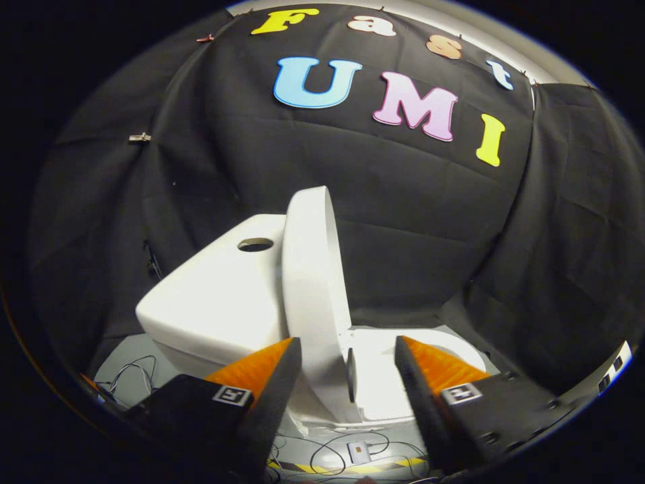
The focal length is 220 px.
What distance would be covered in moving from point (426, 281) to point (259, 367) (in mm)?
1068

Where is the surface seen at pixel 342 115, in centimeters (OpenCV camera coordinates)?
(5.8, -53.8, 69.1)

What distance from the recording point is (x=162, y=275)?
0.990 metres

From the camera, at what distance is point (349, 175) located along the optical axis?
2.550ft

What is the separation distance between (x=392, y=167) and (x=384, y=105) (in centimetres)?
30.4

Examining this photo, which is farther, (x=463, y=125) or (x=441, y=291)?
(x=441, y=291)

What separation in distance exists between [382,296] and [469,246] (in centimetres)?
53.7

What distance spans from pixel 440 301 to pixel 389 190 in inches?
31.28

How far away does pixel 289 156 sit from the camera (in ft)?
2.451

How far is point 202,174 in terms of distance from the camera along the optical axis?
78.6cm

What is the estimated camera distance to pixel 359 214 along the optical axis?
83.5 cm

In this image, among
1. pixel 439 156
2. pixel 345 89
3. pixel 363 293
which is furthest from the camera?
pixel 363 293

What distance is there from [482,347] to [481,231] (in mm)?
755

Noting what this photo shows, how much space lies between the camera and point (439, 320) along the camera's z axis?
3.566 ft

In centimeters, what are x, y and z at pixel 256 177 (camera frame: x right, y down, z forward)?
(-25.5, -28.0, 77.6)

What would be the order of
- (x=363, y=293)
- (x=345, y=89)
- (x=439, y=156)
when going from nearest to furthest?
(x=345, y=89)
(x=439, y=156)
(x=363, y=293)

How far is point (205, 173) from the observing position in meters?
0.786

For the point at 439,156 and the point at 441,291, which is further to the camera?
the point at 441,291

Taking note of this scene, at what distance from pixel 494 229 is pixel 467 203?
277 millimetres

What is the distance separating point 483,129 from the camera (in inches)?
27.27

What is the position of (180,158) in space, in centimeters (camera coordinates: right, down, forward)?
(-63.2, -41.4, 74.5)

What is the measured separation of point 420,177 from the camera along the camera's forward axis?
0.781 m

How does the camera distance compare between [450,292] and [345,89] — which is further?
[450,292]
